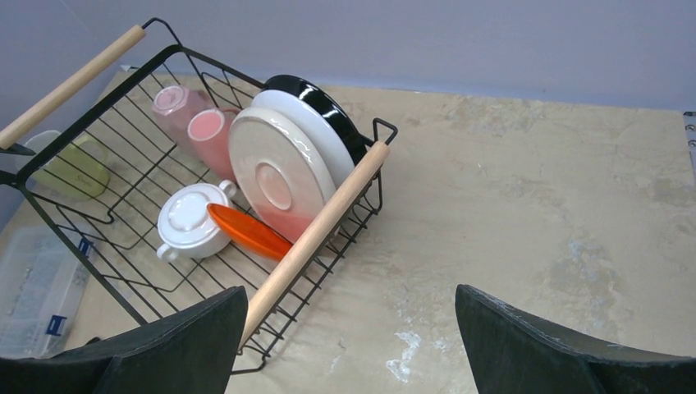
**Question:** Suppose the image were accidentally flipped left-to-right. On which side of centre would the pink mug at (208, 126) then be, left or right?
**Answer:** Right

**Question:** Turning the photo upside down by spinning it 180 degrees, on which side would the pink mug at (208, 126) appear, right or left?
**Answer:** Right

